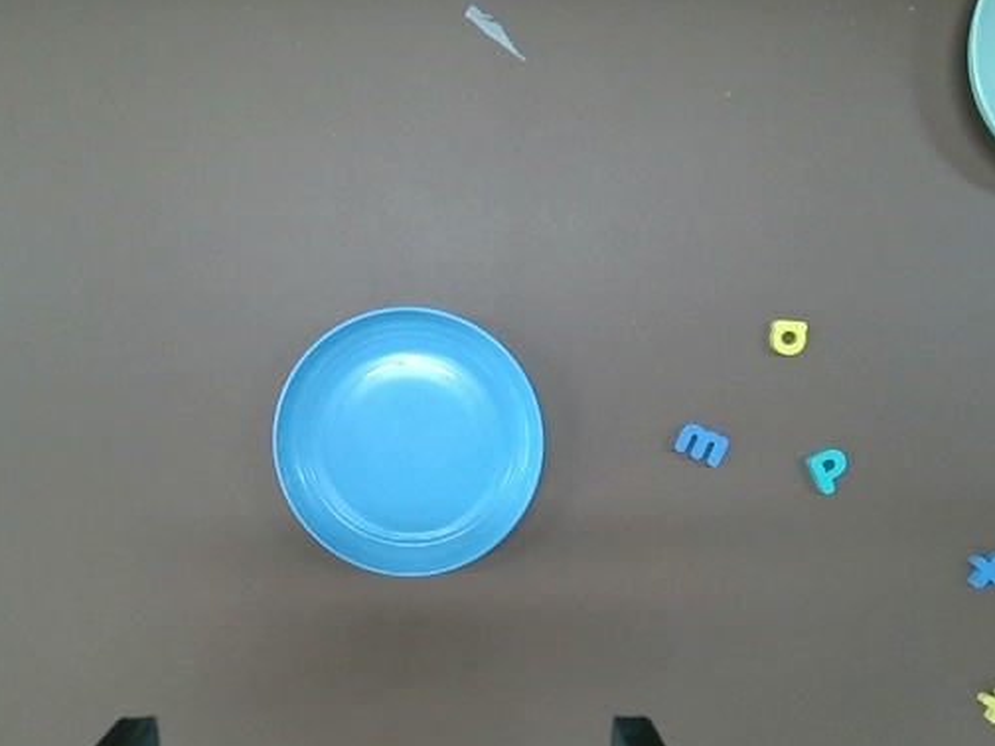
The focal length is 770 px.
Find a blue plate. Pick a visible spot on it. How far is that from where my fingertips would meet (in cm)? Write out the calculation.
Where the fingertips would meet: pixel (388, 734), depth: about 16.4 cm
Blue plate: pixel (411, 445), depth: about 57.5 cm
Ahead = object depth - fingertip depth = 57.5 - 16.4 = 41.1 cm
Right of the fingertips: about -0.8 cm
Down from the fingertips: about -6.2 cm
Total distance = sqrt(ahead^2 + right^2 + down^2) = sqrt(41.1^2 + (-0.8)^2 + (-6.2)^2) = 41.6 cm
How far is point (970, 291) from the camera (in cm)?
55.7
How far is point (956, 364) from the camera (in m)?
0.563
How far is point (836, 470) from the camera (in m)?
0.570
